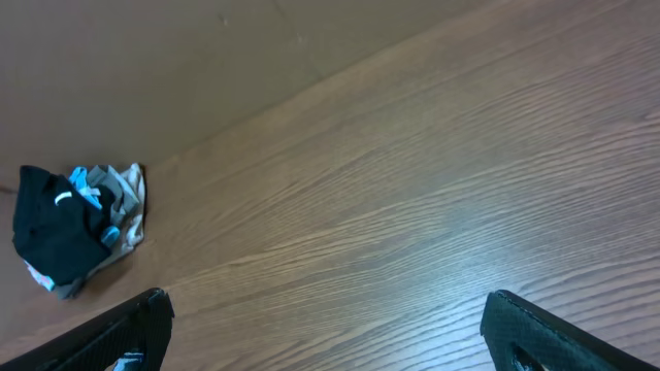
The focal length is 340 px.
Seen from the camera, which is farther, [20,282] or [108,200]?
[20,282]

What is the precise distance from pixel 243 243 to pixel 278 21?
43.0cm

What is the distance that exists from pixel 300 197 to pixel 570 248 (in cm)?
40.9

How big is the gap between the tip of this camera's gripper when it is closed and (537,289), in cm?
39.0

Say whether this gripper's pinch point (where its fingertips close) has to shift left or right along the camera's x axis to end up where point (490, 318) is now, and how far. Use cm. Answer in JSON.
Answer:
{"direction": "right", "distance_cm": 4.6}

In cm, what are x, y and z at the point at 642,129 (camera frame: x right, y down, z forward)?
(40.0, -6.9, 41.9)

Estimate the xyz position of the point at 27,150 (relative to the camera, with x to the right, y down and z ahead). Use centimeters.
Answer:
(-73.7, -8.2, 81.4)

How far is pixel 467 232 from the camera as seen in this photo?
453 millimetres

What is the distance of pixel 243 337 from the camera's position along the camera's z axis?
52.7cm

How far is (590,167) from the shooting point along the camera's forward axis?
1.392 feet

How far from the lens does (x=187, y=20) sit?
0.61 m

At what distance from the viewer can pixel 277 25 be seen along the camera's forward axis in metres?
0.65

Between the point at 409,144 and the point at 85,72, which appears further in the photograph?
the point at 85,72

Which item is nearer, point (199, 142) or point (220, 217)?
point (220, 217)

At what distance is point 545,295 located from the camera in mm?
379

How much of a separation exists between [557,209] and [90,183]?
37.08 inches

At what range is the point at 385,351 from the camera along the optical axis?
16.74 inches

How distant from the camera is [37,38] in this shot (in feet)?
1.97

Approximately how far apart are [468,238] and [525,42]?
1.204ft

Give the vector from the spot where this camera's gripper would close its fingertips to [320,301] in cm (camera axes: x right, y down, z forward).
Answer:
(-1.0, 14.1, 40.5)

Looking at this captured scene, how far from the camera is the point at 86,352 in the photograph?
0.06m

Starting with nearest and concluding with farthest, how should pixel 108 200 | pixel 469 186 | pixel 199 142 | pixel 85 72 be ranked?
pixel 469 186, pixel 85 72, pixel 108 200, pixel 199 142

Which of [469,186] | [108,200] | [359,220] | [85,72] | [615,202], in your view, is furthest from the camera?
[108,200]

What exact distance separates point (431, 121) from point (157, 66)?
0.55 metres

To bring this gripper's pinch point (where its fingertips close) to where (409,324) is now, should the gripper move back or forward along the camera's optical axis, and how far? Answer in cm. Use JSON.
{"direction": "forward", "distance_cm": 33.4}

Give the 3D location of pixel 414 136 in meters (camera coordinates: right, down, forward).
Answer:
(0.149, -0.082, 0.573)

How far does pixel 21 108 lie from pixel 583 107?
105.1cm
